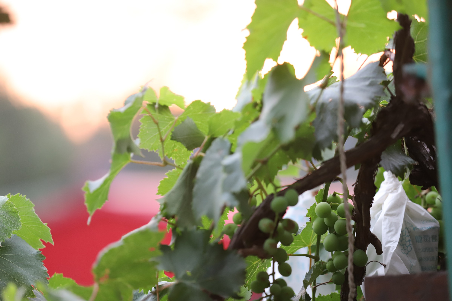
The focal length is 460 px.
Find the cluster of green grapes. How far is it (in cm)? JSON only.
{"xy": [336, 237], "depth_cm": 72.5}
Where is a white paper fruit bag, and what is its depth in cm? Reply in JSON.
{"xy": [401, 232], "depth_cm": 81.1}
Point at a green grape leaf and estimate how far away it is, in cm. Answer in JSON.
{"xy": [353, 99], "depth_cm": 61.6}
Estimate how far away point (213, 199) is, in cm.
54.7
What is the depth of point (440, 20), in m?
0.480
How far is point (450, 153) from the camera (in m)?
0.479
